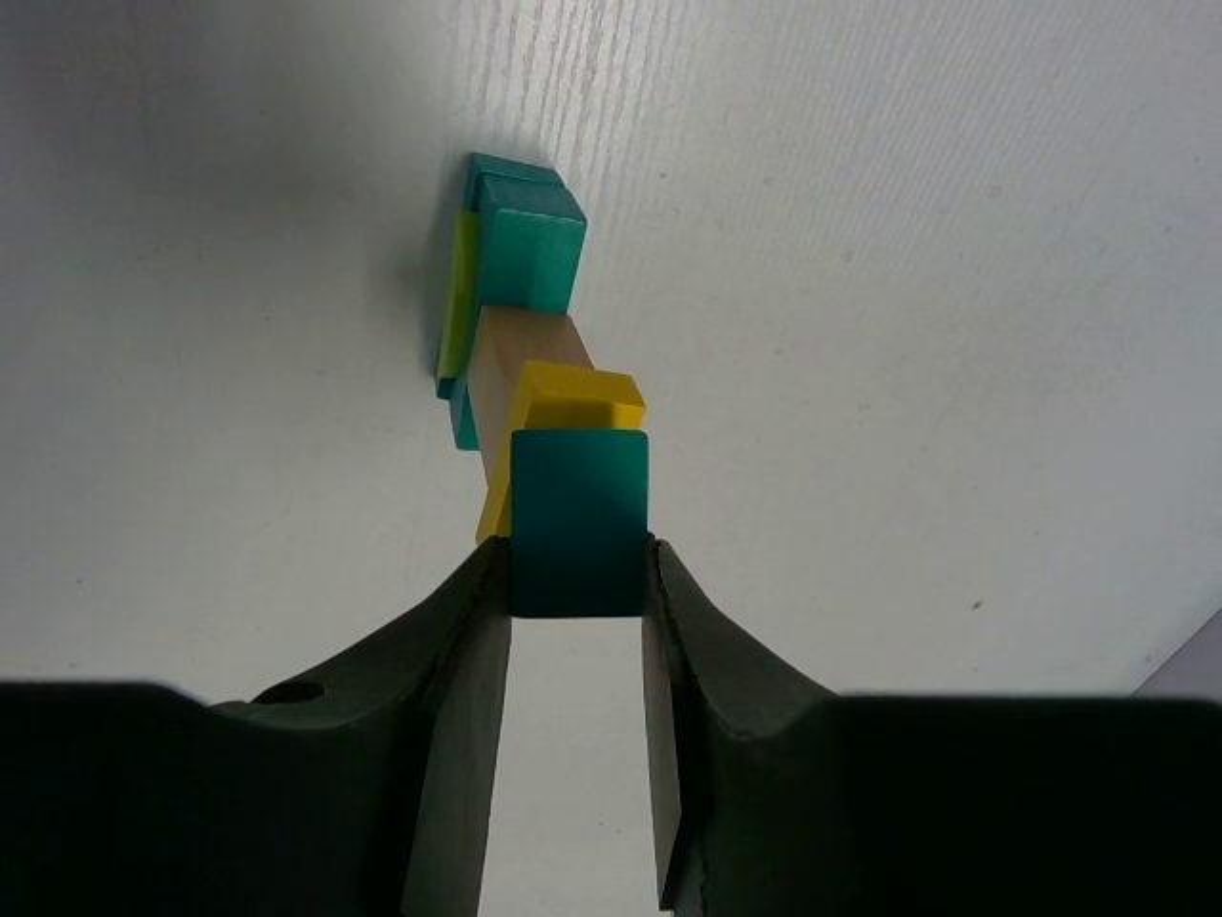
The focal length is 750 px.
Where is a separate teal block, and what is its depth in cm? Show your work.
Pixel: (579, 482)
Edge pixels: (579, 430), (579, 616)
Apparent size = 616 - 430 = 186 px
Actual size ≈ 3.6 cm
Depth = focal length · actual size / apparent size = 750 · 3.6 / 186 = 14.5 cm
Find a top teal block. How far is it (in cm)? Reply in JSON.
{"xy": [485, 167], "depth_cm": 20.2}
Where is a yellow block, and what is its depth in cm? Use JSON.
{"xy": [558, 396], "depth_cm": 14.9}
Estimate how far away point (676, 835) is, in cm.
6.4
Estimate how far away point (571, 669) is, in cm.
36.9
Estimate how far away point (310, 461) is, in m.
0.258
